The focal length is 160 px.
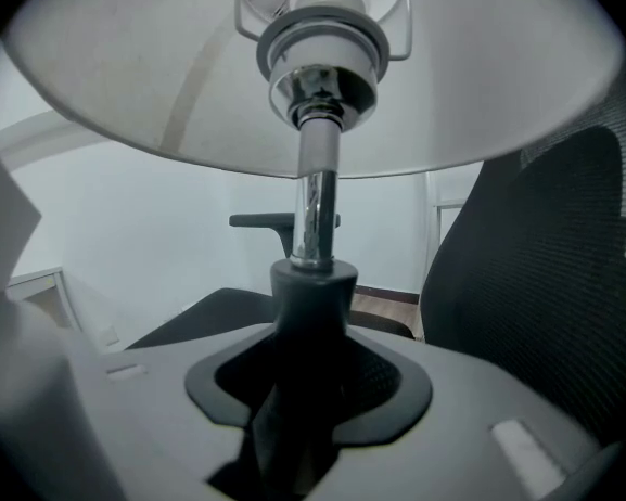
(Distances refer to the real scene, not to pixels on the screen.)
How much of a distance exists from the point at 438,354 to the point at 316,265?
0.073 m

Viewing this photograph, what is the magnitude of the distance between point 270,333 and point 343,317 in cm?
4.4

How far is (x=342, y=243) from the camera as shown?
1.137 metres

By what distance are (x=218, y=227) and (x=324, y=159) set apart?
931 millimetres

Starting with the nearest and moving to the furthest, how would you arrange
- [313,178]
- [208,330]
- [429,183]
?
[313,178] < [208,330] < [429,183]

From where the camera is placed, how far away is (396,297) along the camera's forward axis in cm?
104.4

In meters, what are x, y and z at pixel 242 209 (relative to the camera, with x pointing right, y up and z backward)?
(-0.420, 0.241, -0.907)

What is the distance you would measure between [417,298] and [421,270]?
21.9 cm

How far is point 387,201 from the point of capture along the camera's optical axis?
0.885 meters

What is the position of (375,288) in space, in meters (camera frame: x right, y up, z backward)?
(0.448, -0.276, -1.106)

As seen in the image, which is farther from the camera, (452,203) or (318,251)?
(452,203)

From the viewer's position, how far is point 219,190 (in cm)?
81.7

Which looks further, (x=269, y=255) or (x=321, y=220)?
(x=269, y=255)

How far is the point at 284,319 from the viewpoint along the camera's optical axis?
0.073 meters

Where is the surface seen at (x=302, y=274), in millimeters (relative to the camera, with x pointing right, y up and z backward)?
(-5, -11, -70)

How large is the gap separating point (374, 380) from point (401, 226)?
3.200 feet

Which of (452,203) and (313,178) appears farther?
(452,203)

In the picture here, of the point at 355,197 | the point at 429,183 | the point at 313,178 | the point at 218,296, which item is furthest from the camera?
the point at 355,197

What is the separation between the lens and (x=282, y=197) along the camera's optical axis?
105.1 cm

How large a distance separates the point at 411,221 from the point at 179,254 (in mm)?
1258

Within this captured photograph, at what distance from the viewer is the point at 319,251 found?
0.075 m

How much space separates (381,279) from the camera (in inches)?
41.77

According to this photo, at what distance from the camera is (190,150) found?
0.096 m
